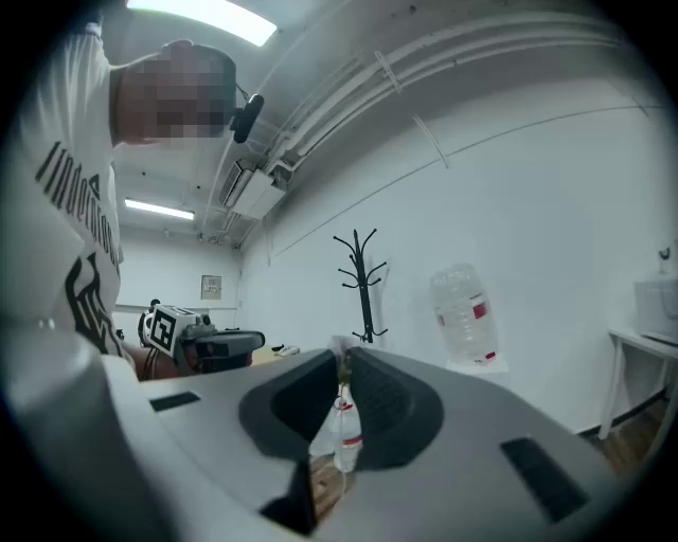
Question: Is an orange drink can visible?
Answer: No

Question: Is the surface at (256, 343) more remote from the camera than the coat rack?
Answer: No

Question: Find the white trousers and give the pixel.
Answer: White trousers not found

